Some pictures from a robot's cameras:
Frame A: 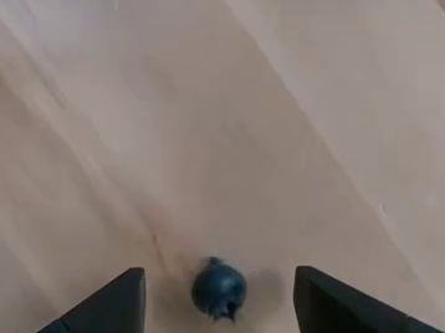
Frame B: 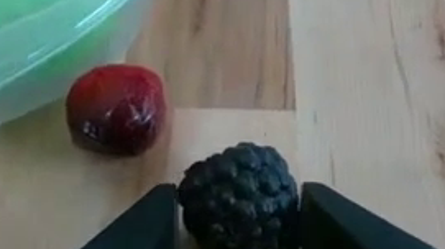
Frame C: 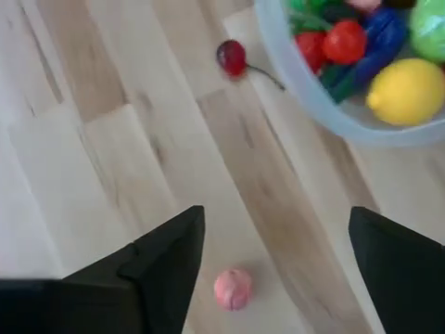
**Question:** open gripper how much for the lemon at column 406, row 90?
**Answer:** 4.6 cm.

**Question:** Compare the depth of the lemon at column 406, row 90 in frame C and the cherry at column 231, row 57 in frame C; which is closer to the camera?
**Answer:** The lemon.

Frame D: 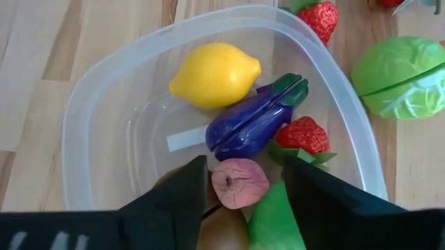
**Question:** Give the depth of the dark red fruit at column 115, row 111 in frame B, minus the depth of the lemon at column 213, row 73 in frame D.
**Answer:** -2.2 cm.

